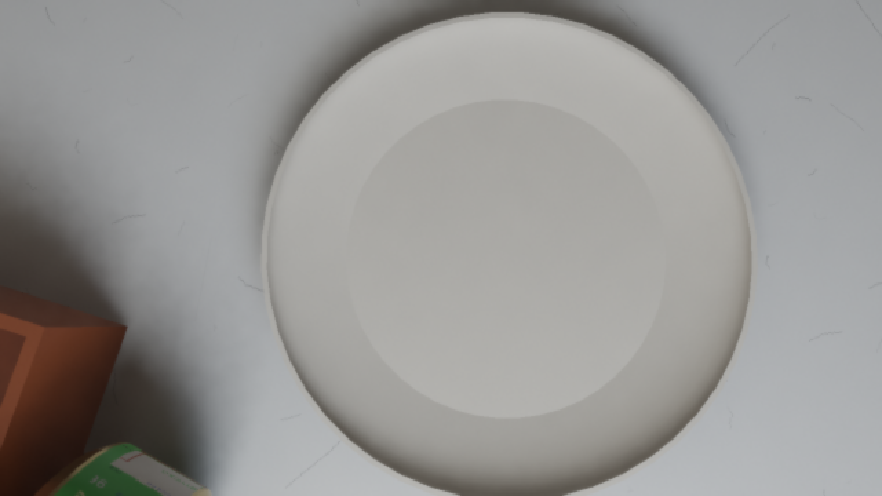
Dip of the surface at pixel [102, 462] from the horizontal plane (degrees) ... 74
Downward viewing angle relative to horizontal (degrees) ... 85
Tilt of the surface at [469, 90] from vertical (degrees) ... 73
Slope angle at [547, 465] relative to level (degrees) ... 25
